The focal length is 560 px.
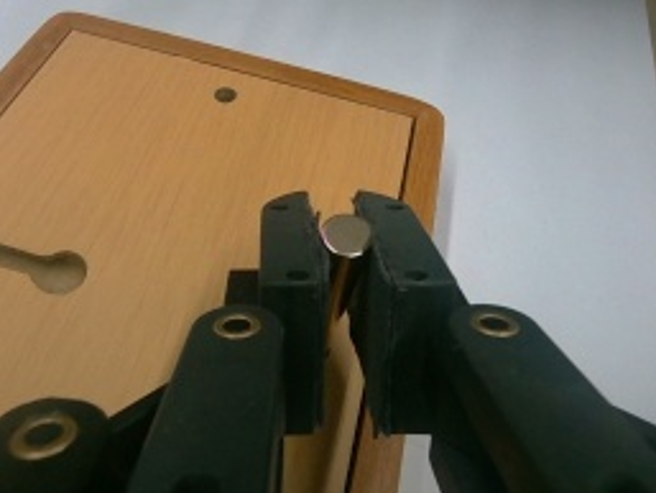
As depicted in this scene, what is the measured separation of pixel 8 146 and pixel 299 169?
0.073 m

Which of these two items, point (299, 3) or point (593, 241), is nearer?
point (593, 241)

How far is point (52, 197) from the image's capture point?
0.418 feet

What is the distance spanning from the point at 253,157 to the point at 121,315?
55mm

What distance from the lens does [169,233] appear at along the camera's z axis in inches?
5.01

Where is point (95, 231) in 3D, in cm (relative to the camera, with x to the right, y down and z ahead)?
(-5.3, -0.4, 12.4)

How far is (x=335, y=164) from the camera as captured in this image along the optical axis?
15.0cm

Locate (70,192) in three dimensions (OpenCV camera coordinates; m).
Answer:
(-0.062, -0.013, 0.129)

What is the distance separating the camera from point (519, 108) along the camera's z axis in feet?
0.694

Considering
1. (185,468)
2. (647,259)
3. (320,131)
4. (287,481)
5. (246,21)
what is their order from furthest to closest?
(246,21) > (647,259) > (320,131) > (287,481) > (185,468)

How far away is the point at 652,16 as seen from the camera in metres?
0.268

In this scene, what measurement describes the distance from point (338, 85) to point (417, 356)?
11.0 centimetres

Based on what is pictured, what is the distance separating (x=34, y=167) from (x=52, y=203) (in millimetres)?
13

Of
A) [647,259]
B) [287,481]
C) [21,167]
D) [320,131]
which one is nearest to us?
[287,481]

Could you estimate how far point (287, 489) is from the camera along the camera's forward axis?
102mm

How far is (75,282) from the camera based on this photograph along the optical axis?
0.116m

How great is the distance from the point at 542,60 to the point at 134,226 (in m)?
0.183

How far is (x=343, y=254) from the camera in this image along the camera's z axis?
87 mm

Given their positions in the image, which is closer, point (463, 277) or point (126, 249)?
point (126, 249)

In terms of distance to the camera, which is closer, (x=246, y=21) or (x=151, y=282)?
(x=151, y=282)

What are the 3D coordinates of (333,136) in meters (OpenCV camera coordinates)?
(0.001, -0.030, 0.156)

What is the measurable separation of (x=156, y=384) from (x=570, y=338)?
0.362 ft

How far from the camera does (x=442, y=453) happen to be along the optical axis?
0.079 metres
